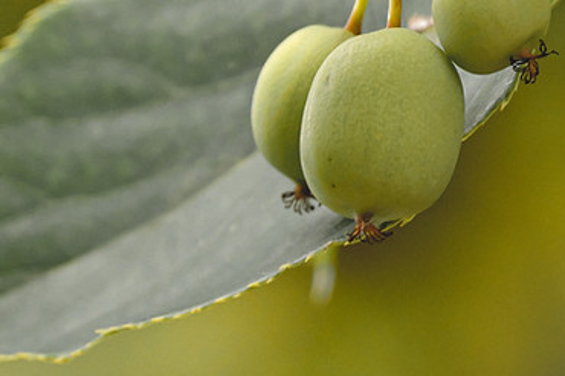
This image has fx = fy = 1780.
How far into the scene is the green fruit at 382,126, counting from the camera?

0.223 meters

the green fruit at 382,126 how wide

0.020 meters

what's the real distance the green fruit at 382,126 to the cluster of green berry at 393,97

0.004 meters

